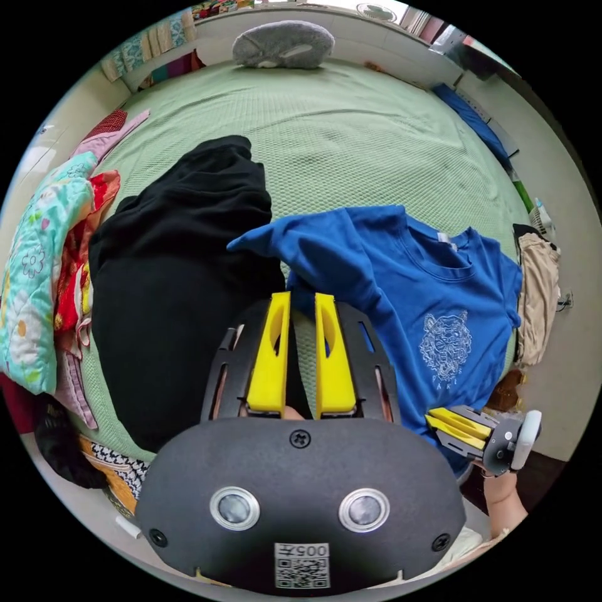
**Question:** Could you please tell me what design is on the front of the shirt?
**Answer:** A white tiger face

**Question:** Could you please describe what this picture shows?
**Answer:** A fisheye view shows a gripper with yellow fingers over a bed with a green cover, where clothes are laid out and more fabrics lie around the edges.

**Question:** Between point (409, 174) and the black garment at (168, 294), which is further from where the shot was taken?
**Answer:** Point (409, 174)

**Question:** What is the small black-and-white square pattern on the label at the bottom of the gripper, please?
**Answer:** A QR code

